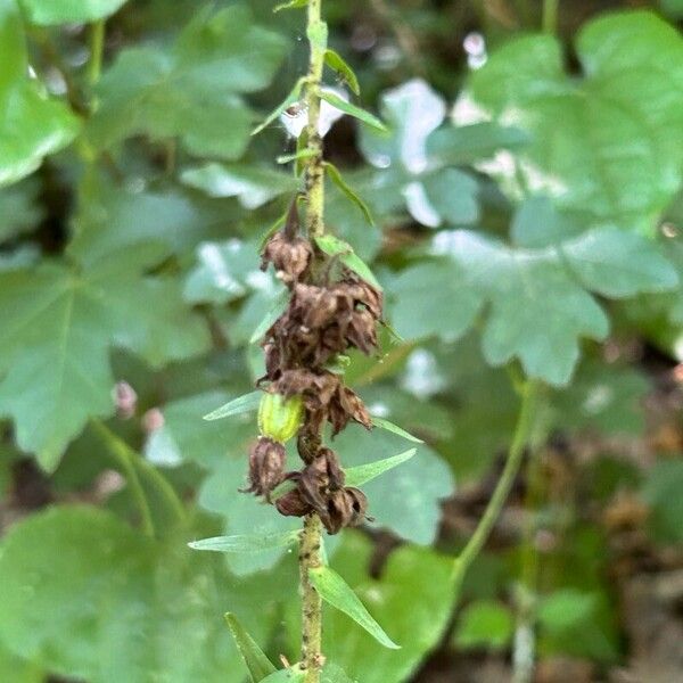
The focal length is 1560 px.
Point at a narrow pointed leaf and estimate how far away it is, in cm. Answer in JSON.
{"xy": [246, 542], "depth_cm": 28.1}
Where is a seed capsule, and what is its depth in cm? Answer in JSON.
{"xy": [280, 416], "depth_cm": 26.8}
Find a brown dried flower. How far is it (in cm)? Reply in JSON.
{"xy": [265, 466], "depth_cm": 26.9}
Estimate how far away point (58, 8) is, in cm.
41.8
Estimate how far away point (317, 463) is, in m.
0.27
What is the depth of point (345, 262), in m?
0.27
